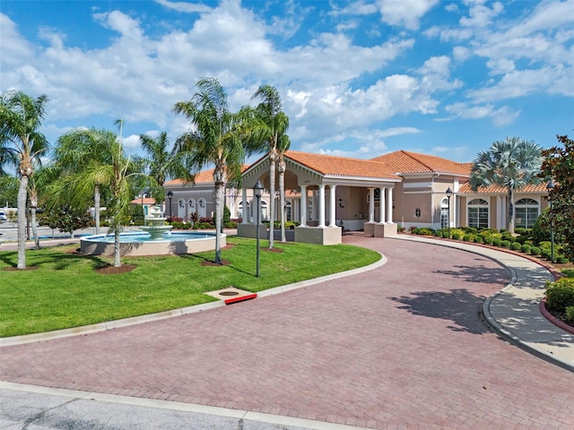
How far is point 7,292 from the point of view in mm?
11992

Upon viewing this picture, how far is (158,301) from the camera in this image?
1154 centimetres

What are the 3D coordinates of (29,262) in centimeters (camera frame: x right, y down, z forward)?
(-1036, 189, 1653)

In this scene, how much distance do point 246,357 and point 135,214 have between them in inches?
2055

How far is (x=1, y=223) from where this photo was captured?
6150cm

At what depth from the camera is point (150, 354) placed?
7.95 metres

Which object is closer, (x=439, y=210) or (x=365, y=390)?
(x=365, y=390)

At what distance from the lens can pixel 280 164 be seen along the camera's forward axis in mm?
24484

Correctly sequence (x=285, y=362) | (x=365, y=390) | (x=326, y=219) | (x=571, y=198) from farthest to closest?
(x=326, y=219), (x=571, y=198), (x=285, y=362), (x=365, y=390)

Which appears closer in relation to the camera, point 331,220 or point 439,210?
point 331,220

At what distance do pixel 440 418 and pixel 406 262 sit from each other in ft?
47.3

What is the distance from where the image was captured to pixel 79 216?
31.2 metres

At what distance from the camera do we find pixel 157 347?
27.4 ft

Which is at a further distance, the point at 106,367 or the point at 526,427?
the point at 106,367

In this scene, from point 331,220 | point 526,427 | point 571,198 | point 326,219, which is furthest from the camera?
point 326,219

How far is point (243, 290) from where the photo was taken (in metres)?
13.3

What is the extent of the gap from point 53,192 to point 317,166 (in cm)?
1612

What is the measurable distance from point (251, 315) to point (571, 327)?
737 cm

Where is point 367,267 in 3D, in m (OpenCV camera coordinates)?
(3.49, 2.28, 17.91)

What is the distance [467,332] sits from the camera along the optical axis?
30.1 ft

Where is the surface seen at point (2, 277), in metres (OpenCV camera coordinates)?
(-9.51, 2.08, 13.75)

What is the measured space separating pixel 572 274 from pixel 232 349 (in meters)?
12.6

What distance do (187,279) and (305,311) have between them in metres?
4.93
